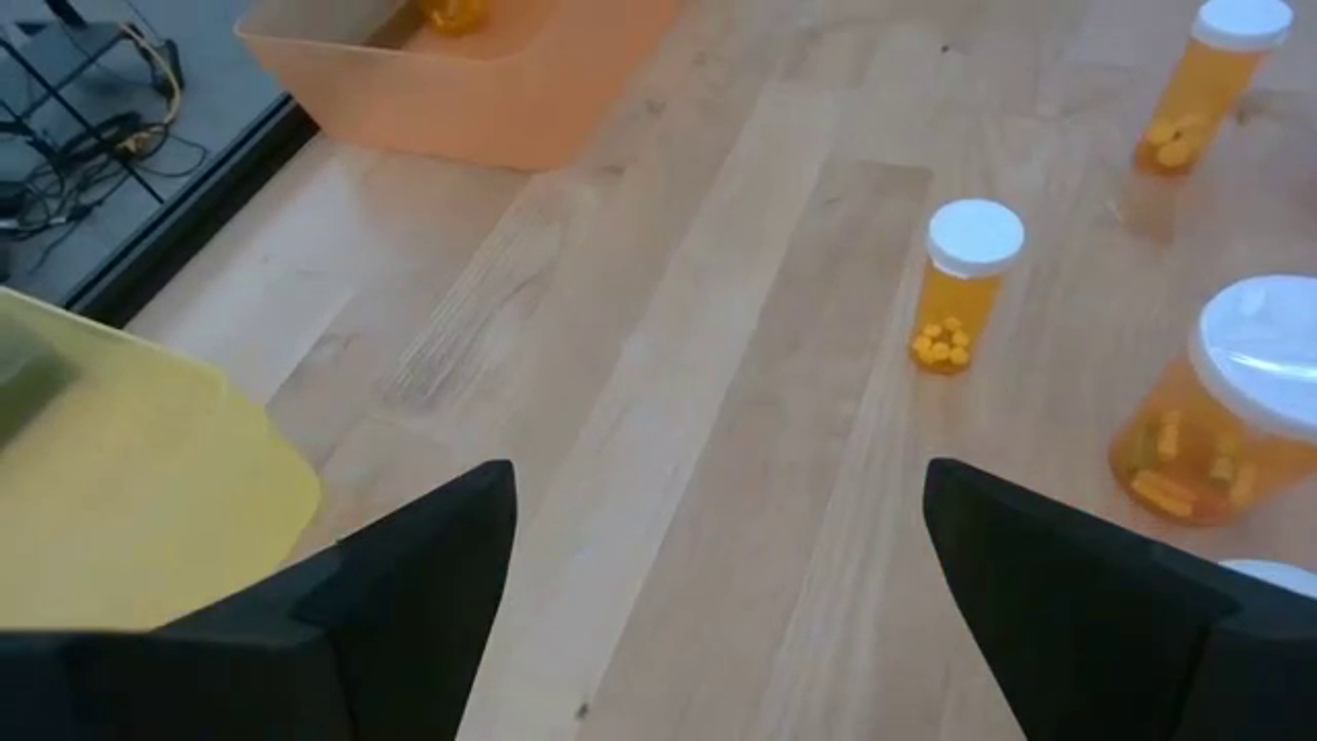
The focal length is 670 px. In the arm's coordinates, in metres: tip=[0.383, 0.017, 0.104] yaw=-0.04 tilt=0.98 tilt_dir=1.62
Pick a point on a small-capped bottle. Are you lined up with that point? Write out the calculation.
Small-capped bottle: at (964, 287)
Spot straight below the gripper: (749, 656)
Error right in the image: about 0.073 m
Error up in the image: about 0.091 m
Image right, in the arm's axes = (cos(yaw), sin(yaw)) = (cos(-0.04), sin(-0.04)) = (0.999, -0.040)
Image up, in the arm's axes = (-sin(yaw), cos(yaw)) = (0.040, 0.999)
Move = error right * image right + error up * image up = 0.073 * (0.999, -0.040) + 0.091 * (0.040, 0.999) = (0.077, 0.088) m
New position = tip + move = (0.383, 0.017) + (0.077, 0.088) = (0.460, 0.105) m
Length of the move = sqrt(0.077^2 + 0.088^2) = 0.117 m
Lined up (within 0.02 m)? 0.117 >= 0.02, so no
